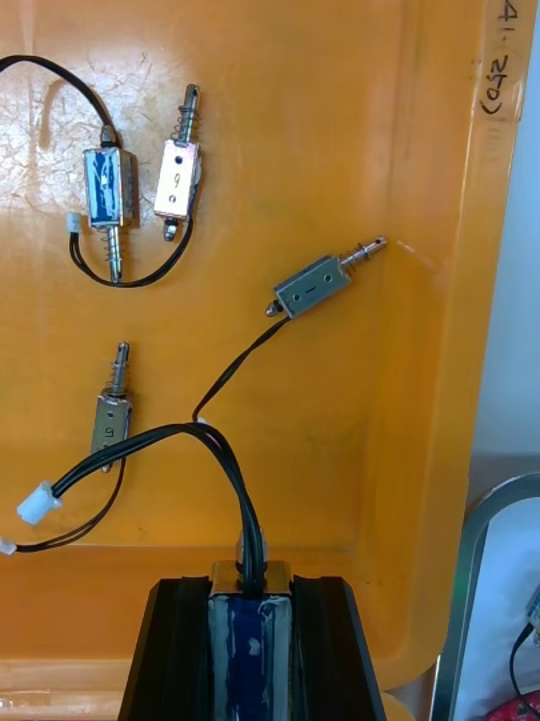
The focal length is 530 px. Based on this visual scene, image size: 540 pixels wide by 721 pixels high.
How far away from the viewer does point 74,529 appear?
257 millimetres

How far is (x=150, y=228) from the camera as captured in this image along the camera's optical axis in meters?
0.222

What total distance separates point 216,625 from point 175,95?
0.196 meters

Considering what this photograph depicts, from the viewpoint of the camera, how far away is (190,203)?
0.207 meters

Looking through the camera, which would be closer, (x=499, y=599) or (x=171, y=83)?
(x=171, y=83)

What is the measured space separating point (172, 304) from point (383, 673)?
6.86 inches

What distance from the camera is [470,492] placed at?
26.2cm

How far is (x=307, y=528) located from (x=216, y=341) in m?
0.106

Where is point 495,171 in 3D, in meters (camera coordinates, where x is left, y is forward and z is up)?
(-0.070, 0.163, 0.059)

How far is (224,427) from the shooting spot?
0.249 m

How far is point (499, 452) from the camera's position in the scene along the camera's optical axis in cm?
26.2

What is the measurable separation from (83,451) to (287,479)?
0.099m

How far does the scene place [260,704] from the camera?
9.3cm

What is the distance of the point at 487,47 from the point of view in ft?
0.504

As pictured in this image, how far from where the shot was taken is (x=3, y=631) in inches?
8.31

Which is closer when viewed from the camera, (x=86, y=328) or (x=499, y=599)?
(x=86, y=328)

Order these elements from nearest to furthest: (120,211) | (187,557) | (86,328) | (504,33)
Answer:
(504,33)
(120,211)
(86,328)
(187,557)

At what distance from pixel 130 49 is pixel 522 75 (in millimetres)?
146

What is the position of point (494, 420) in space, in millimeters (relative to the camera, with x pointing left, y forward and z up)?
(-109, 258, -29)

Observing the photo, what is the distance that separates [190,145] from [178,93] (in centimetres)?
2.7

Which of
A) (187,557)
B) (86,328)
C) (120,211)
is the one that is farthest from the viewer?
(187,557)

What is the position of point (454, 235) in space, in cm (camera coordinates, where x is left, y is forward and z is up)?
(-5.9, 16.8, 4.0)

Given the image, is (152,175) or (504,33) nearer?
(504,33)
